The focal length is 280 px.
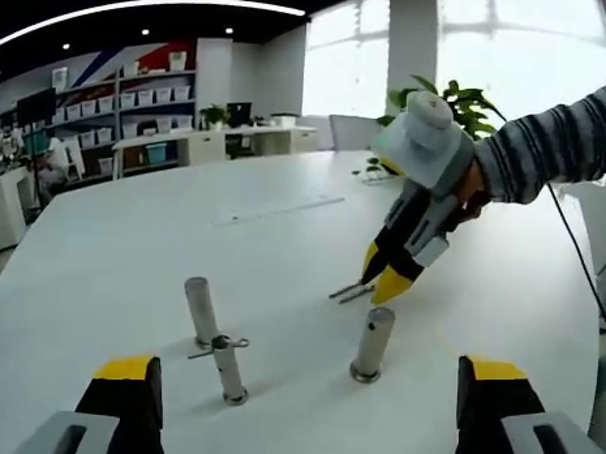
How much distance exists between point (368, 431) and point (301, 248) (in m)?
0.276

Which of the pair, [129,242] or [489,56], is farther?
[489,56]

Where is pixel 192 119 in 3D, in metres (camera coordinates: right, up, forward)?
(-1.996, 1.967, 4.466)

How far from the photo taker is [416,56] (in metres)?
2.314

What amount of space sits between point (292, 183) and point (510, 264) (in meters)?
0.560

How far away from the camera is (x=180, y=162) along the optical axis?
3.192 m

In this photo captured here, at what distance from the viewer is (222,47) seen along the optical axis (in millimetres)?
4491

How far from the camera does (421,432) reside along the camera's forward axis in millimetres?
143

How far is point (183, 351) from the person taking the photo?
20.9 centimetres

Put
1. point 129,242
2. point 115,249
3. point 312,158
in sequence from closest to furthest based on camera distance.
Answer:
point 115,249 → point 129,242 → point 312,158

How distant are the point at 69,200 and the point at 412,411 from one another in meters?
0.937

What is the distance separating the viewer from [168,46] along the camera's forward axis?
13.146 ft

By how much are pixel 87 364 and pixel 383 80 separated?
3.531 meters

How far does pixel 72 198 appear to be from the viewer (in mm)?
632

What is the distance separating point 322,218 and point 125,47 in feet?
18.611

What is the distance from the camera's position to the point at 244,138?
12.844 feet

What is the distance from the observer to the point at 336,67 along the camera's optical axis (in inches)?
138.87

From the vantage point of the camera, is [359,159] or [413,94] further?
[359,159]

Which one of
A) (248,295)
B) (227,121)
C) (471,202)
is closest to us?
(471,202)

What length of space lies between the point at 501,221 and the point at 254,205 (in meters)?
0.598

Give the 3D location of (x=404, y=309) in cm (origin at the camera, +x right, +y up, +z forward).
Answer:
(11.0, -8.8, 27.4)

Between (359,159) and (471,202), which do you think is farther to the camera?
(359,159)

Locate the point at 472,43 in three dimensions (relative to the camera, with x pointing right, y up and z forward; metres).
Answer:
(1.606, 1.776, 1.837)
